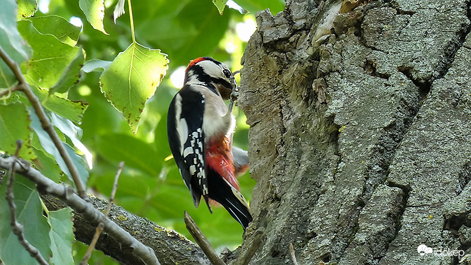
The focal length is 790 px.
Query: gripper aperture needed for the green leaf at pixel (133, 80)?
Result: Approximately 70mm.
